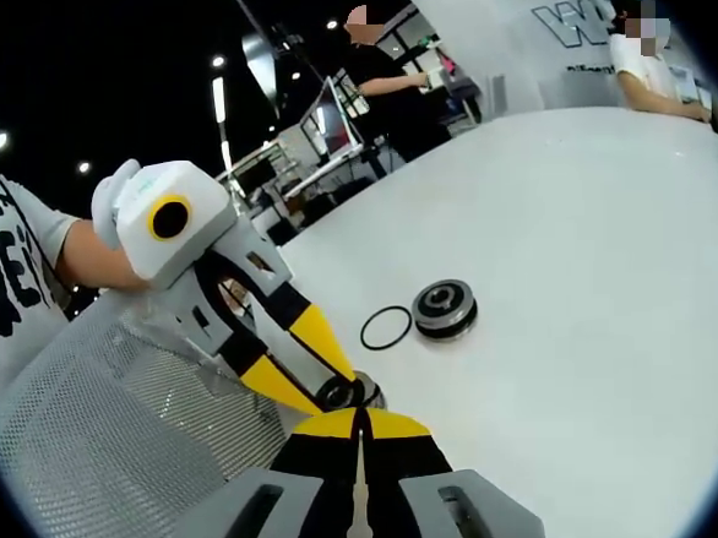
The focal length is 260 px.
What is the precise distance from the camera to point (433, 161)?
0.56 meters

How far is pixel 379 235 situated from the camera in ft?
1.12

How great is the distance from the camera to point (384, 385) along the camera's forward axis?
0.484 ft

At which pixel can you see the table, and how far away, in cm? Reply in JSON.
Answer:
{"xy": [580, 286], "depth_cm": 11.7}

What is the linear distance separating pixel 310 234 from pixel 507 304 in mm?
467

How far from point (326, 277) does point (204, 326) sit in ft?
0.65

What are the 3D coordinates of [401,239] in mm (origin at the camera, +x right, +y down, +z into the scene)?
(49, -34, 296)

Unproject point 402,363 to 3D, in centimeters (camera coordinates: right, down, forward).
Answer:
(2.7, 5.9, 15.4)

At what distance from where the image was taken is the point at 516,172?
0.28 m

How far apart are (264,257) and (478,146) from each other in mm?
533

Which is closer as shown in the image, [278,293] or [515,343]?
[515,343]

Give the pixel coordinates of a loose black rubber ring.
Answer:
(386, 327)

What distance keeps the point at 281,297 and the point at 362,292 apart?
0.11m

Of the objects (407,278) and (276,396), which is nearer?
(276,396)

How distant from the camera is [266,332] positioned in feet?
0.95

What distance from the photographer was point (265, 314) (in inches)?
13.16

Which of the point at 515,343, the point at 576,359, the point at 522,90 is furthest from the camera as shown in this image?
the point at 522,90

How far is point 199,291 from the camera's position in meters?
0.13

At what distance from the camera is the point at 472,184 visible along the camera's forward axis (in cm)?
32.4
